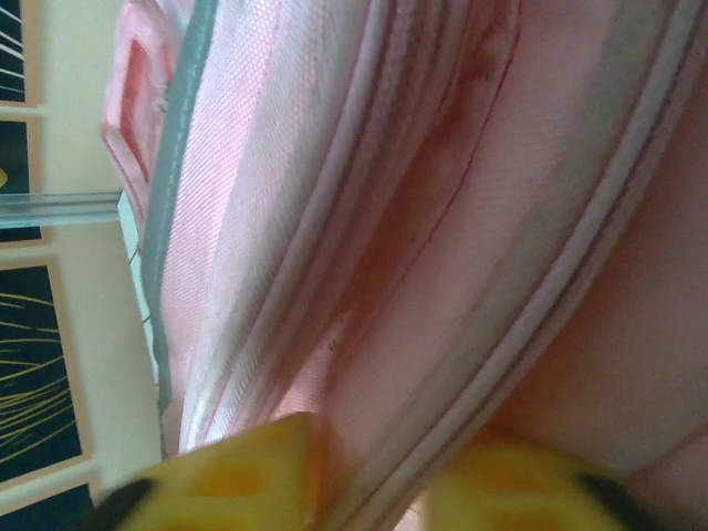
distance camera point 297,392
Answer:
8.6 centimetres.
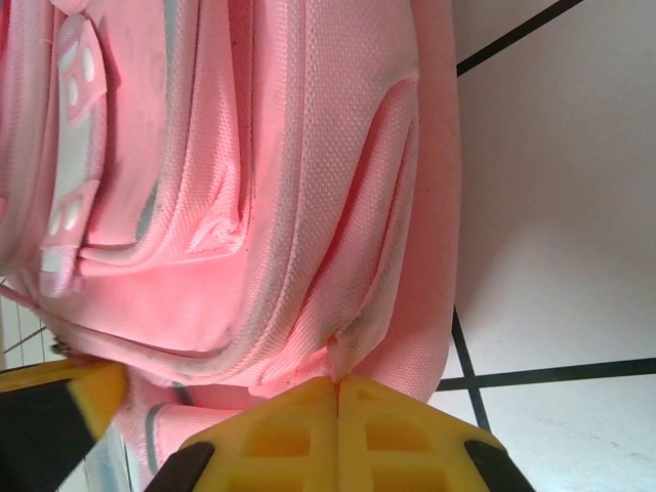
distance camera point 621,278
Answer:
10.5 centimetres.
